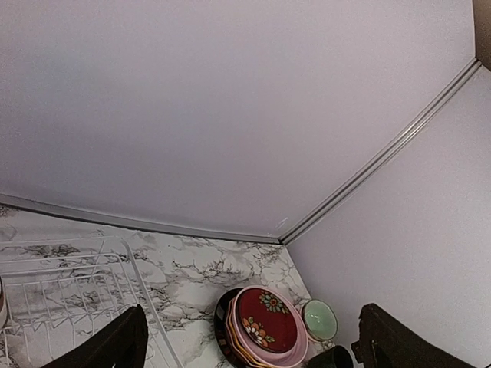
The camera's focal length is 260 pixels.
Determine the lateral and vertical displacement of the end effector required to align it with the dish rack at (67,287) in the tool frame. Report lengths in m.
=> It's 0.30 metres left and 0.19 metres down in the gripper's frame.
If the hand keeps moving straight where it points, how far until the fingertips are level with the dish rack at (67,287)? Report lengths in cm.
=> I'd say 17 centimetres.
